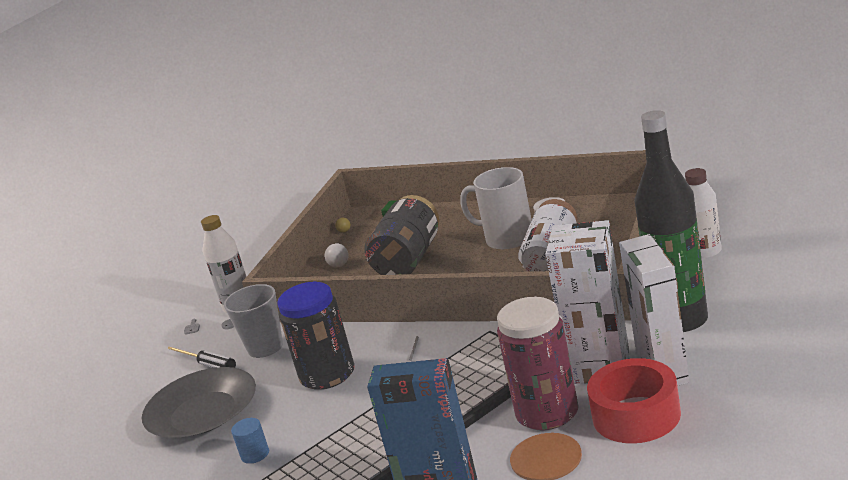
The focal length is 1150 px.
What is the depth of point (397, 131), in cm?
242.7
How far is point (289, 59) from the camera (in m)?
3.067
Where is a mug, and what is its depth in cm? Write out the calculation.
Position in the image: (500, 207)
Opposite edges: (488, 171), (503, 248)
Size in pixels = √((503 − 488)² + (248 − 171)²) = 78 px
True size ≈ 13.1 cm
Distance from the camera = focal length × true size ÷ size in pixels = 1150 × 13.1 ÷ 78 = 193.1 cm
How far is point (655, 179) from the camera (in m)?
1.461
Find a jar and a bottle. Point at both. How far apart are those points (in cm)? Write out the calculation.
Jar: pixel (537, 363), depth ≈ 136.6 cm
Bottle: pixel (222, 259), depth ≈ 181.9 cm
Offset in the image plane ≈ 46.8 cm
Depth offset = 181.9 − 136.6 = 45.3 cm
Total distance = √(offset in the image plane² + depth offset²) = √(46.8² + 45.3²) = 65.1 cm
